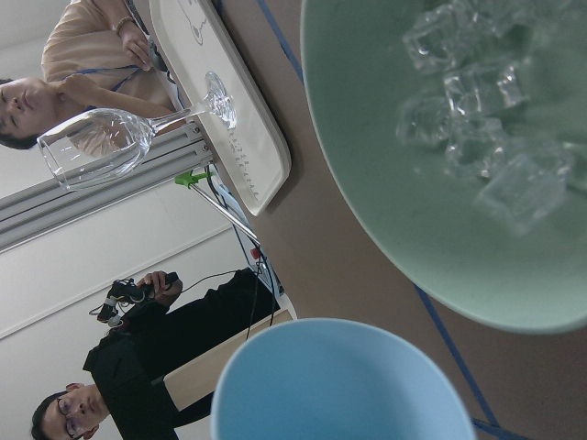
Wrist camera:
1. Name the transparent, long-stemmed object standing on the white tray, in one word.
Wineglass
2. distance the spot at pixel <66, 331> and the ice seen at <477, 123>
101.5 inches
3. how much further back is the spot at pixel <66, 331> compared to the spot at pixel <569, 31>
85.6 inches
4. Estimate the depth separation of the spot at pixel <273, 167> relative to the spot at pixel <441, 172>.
10.1 inches
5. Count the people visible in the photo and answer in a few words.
Two people
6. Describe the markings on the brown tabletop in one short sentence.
Thin blue lines run across the brown surface.
